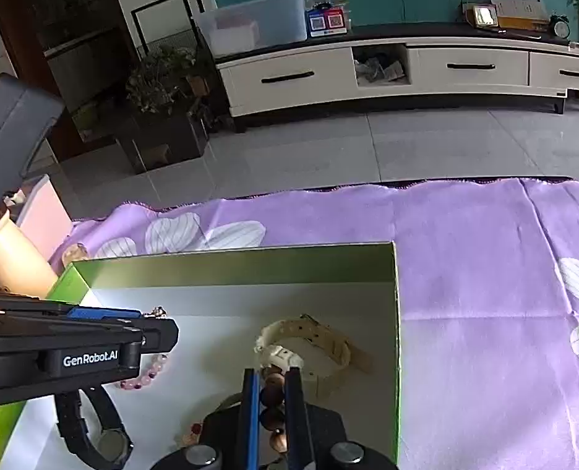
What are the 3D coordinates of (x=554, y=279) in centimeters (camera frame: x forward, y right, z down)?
(27.4, 23.3, 3.1)

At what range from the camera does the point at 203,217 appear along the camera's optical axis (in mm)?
451

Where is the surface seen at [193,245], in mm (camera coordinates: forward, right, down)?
(410, -105, 10)

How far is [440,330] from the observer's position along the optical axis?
263mm

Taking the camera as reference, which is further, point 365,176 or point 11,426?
point 365,176

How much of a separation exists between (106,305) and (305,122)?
62.89 inches

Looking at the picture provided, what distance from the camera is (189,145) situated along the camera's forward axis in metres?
1.685

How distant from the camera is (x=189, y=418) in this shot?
0.795 feet

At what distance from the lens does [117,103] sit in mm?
2979

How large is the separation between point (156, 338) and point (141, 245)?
0.931 ft

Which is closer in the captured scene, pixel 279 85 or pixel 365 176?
pixel 365 176

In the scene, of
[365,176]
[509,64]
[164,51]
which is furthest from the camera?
[164,51]

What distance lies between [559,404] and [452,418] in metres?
0.081

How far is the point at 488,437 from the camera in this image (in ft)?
0.623

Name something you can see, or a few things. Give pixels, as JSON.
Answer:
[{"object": "black watch", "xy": [94, 428]}, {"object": "box", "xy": [390, 351]}]

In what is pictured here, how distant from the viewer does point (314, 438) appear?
8.2 cm

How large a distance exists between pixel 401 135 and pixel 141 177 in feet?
3.978

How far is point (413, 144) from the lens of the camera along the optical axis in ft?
4.741
